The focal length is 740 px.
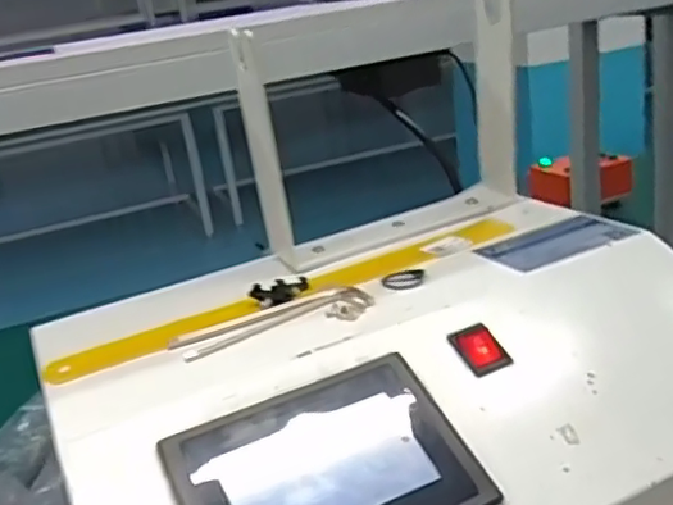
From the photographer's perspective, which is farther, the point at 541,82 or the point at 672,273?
the point at 541,82

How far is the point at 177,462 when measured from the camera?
0.357 m

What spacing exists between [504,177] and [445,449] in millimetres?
277

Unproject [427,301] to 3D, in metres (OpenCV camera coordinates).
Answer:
(0.055, 0.030, 0.453)

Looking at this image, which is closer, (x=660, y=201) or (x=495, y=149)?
(x=495, y=149)

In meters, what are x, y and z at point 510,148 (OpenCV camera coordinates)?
(0.132, -0.079, 0.570)

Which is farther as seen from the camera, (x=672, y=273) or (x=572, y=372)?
(x=672, y=273)

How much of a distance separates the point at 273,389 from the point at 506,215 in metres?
0.261

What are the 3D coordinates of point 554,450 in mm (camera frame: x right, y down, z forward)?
(110, 100, 378)

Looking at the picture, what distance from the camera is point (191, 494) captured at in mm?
344

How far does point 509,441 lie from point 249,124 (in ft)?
0.902

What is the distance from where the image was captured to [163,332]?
46.4 cm

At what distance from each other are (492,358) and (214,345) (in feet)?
0.519

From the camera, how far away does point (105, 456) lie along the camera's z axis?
1.181ft

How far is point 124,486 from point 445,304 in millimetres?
204

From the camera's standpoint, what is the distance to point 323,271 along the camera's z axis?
516 millimetres

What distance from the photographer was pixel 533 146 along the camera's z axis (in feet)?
4.431

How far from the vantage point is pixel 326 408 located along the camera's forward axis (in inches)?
15.14

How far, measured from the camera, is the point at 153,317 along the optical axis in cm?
50.2

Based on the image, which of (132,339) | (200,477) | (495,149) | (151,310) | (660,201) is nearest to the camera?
(200,477)

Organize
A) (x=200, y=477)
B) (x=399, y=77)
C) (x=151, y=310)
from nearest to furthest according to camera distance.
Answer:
1. (x=200, y=477)
2. (x=151, y=310)
3. (x=399, y=77)

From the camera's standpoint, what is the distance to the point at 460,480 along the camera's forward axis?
1.170 ft

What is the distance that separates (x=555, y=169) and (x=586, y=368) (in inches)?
38.26
